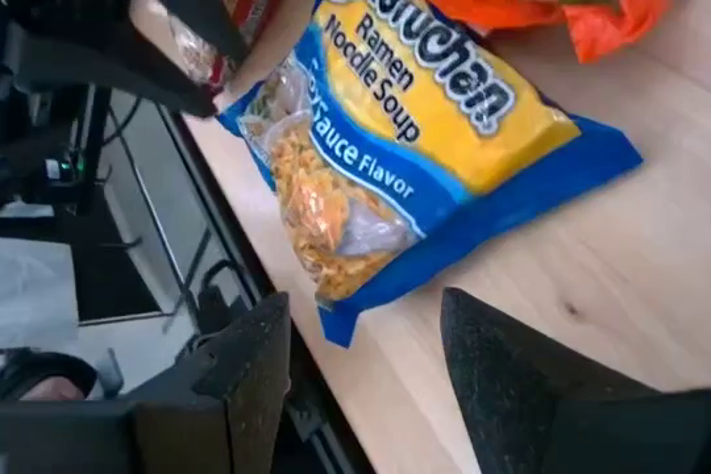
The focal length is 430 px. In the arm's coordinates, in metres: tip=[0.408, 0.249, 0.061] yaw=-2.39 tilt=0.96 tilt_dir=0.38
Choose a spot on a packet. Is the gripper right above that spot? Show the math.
Packet: at (418, 146)
Going straight down, the gripper lands at: (506, 282)
Offset right in the picture ≈ -0.018 m
Offset up in the picture ≈ 0.047 m
Picture right, in the arm's axes = (cos(yaw), sin(yaw)) = (cos(-2.39), sin(-2.39)) = (-0.731, -0.683)
Picture up, in the arm's axes = (-sin(yaw), cos(yaw)) = (0.683, -0.731)
Move = offset right × picture right + offset up × picture up = -0.018 × (-0.731, -0.683) + 0.047 × (0.683, -0.731) = (0.045, -0.022) m
Target = tip + move = (0.408, 0.249) + (0.045, -0.022) = (0.453, 0.227) m
Distance to move = √(0.045² + (-0.022)²) = 0.050 m
Lined up (within 0.02 m)? 0.050 ≥ 0.02, so no
